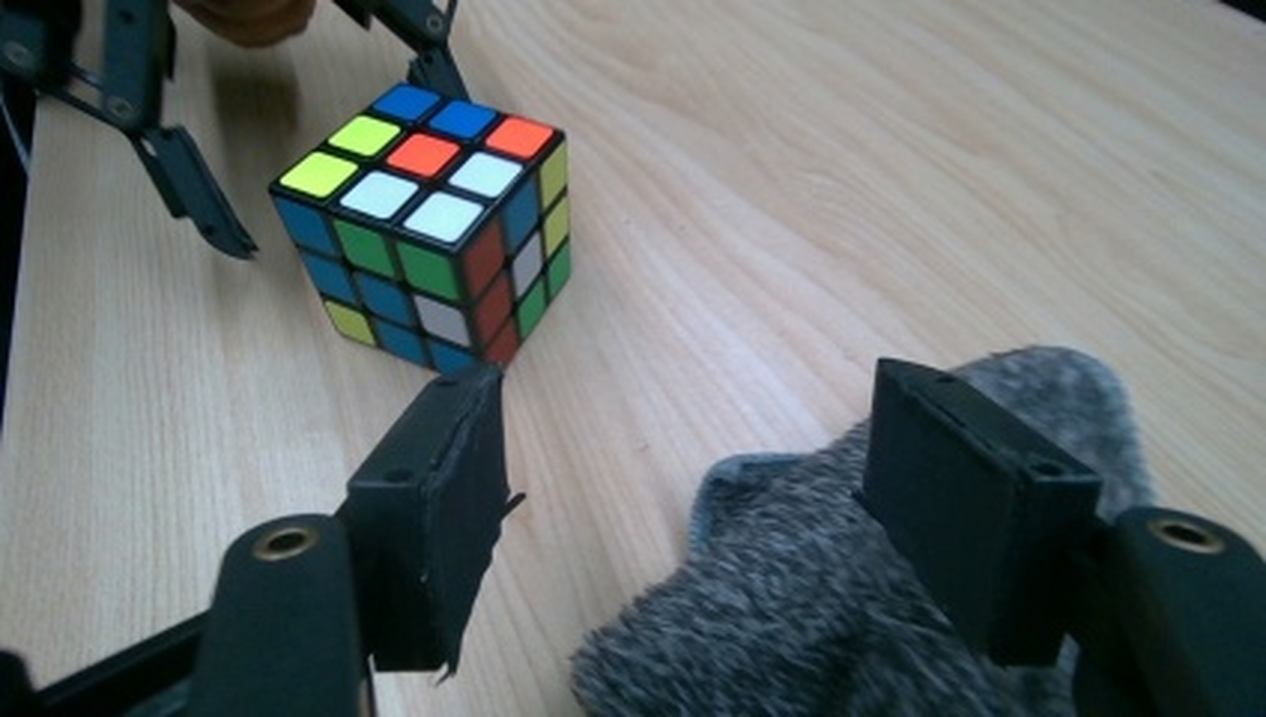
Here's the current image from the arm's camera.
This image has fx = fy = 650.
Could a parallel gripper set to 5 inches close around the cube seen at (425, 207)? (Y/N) Y
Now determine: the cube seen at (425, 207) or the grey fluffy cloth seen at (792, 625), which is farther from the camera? cube
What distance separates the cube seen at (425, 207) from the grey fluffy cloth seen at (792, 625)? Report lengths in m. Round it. 0.13
